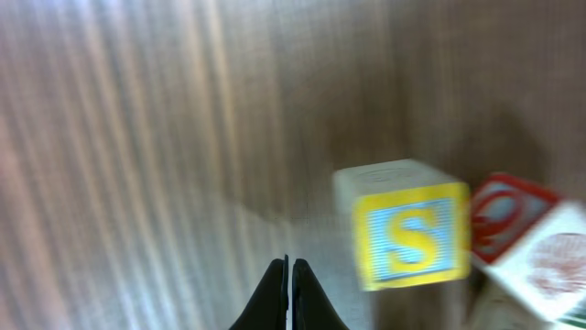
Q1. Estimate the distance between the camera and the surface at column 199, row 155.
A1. It's roughly 10.5cm from the lens.

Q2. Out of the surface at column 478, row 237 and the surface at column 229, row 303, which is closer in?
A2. I'd say the surface at column 478, row 237.

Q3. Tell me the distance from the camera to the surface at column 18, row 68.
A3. About 9.7cm from the camera.

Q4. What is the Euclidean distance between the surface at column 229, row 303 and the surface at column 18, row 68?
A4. 11.1cm or so.

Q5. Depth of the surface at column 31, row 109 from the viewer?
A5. Close to 10.0cm.

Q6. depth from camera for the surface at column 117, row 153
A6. It's 10.4cm away.

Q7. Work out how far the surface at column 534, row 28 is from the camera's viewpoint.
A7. I'd estimate 9.8cm.

